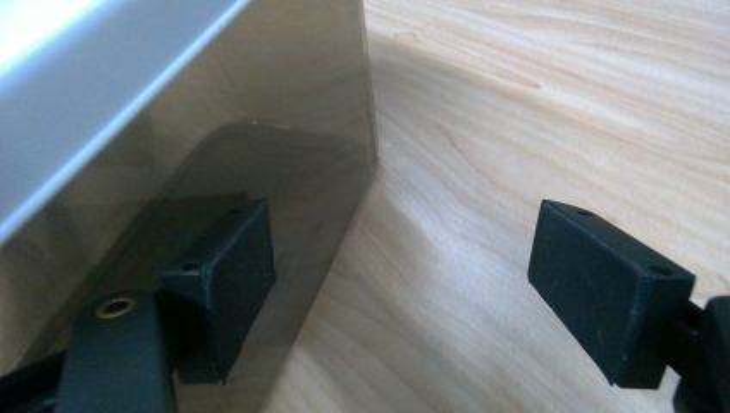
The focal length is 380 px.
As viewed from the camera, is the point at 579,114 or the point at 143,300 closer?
the point at 143,300

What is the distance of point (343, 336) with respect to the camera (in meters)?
0.15

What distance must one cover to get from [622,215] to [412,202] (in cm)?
9.0

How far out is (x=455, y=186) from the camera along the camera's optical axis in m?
0.18

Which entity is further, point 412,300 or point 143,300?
point 412,300

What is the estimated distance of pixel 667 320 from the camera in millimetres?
67

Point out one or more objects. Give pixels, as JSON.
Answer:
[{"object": "glossy box wall", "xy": [216, 129]}]

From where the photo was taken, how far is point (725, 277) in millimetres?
136

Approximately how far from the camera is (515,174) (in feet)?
0.59

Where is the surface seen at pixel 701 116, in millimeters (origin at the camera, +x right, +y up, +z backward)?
(163, 43, -180)

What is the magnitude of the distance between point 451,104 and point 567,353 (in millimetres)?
142

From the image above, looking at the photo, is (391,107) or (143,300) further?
(391,107)

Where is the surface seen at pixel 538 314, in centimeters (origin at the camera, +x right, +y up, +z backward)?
(6.6, -4.1, -14.2)

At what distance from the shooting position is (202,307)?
0.221ft

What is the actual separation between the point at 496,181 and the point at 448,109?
59mm

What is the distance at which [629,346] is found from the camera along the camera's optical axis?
0.07 m

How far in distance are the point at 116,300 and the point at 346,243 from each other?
0.12 m

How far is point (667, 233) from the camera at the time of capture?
15.0 cm
